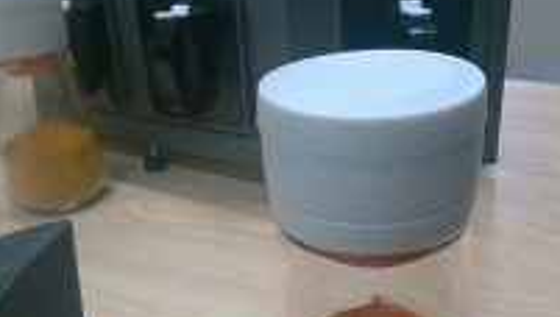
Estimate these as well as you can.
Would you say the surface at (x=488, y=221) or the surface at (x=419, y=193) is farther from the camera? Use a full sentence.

Of the surface at (x=488, y=221) and the surface at (x=419, y=193), the one farther from the camera is the surface at (x=488, y=221).

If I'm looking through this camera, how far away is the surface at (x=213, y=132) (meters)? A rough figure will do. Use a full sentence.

The distance between the lens and the surface at (x=213, y=132) is 0.45 m.

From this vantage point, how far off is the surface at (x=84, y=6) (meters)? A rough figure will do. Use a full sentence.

The distance from the camera to the surface at (x=84, y=6) is 0.47 m.

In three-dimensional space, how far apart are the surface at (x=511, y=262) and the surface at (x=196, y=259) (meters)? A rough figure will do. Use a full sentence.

In the real scene, the surface at (x=511, y=262) and the surface at (x=196, y=259) are separated by 0.19 m, point to point.

